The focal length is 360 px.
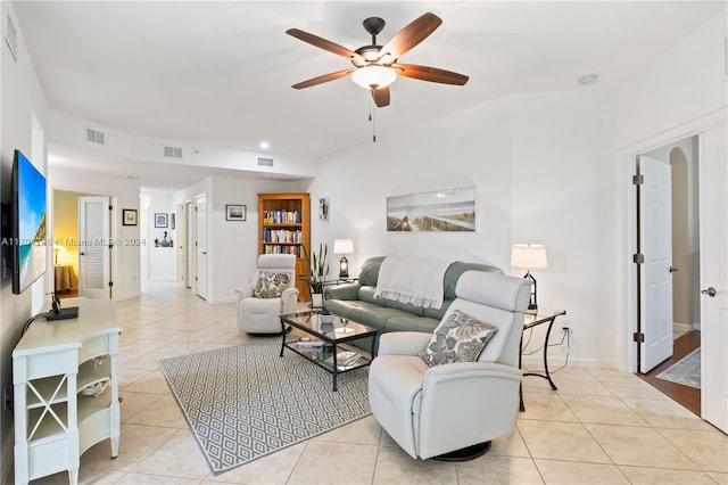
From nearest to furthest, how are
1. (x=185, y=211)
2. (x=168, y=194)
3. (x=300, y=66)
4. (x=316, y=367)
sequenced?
(x=300, y=66)
(x=316, y=367)
(x=185, y=211)
(x=168, y=194)

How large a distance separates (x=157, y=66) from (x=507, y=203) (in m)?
3.34

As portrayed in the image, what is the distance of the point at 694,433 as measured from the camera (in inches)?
90.5

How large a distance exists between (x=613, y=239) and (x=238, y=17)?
354cm

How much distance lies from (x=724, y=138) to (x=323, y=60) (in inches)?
109

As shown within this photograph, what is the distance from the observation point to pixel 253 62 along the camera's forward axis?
280 centimetres

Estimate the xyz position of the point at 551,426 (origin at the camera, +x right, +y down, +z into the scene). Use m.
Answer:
(1.24, 1.22, 2.38)

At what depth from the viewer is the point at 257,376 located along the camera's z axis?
320 cm

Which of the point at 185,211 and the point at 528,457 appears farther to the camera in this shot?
the point at 185,211

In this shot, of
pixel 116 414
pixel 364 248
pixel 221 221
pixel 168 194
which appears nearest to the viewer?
pixel 116 414

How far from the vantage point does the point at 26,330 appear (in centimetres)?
202

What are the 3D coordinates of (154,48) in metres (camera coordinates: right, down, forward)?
(-1.52, -1.40, 2.60)

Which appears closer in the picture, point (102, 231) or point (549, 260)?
point (549, 260)

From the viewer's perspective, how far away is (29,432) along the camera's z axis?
1.76 metres

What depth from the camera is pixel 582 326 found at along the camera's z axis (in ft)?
11.1

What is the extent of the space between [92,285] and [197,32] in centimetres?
620

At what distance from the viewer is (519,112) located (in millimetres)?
3537

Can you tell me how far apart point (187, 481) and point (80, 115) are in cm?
409

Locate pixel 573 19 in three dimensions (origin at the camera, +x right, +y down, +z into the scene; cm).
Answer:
(132, -140, 227)

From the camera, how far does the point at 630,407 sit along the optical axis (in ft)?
8.66

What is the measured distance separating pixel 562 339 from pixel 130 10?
4.23 meters

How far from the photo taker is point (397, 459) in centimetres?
204

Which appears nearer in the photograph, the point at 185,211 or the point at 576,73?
the point at 576,73
